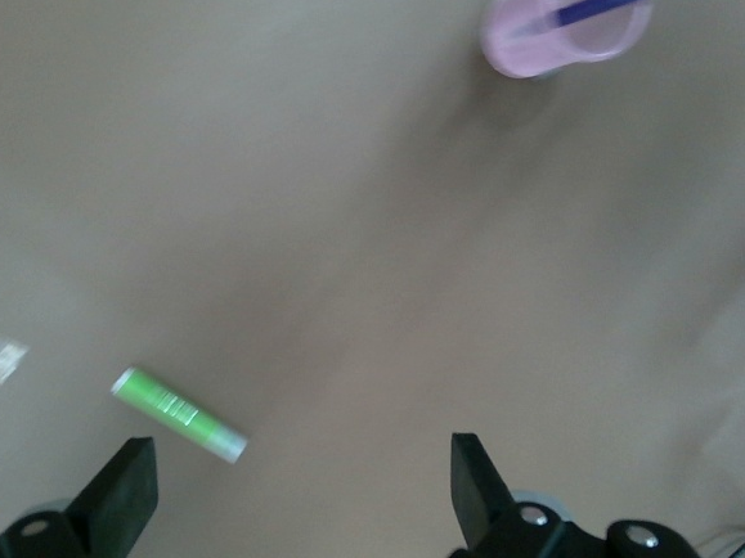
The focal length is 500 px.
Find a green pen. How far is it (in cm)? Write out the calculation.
Position in the image: (179, 415)
Endpoints: (120, 378), (242, 451)
Apparent span = sqrt((242 - 120)^2 + (451 - 378)^2) = 142 px
Physical span ≈ 13.3 cm
Distance = focal length * physical span / apparent span = 500 * 13.3 / 142 = 46.8 cm
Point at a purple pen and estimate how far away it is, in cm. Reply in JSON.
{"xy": [598, 1], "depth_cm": 37.9}
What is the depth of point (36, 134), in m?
0.401
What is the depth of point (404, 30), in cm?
44.5
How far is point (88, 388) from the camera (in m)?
0.444
